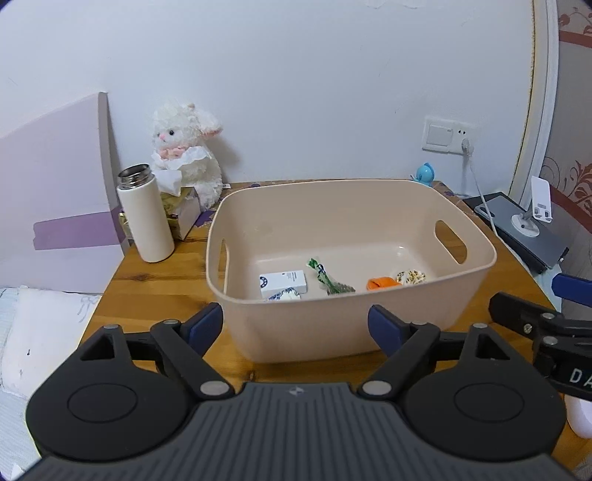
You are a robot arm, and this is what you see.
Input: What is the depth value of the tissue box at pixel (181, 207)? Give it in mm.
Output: 458 millimeters
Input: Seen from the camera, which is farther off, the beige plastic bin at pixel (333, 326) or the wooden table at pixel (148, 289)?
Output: the wooden table
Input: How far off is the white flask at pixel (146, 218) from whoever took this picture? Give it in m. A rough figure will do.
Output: 0.37 meters
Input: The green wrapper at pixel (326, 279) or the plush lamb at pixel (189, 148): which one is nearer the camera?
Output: the green wrapper
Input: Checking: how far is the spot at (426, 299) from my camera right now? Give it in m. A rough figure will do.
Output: 0.22 meters
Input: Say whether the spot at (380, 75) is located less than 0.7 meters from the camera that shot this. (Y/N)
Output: Y
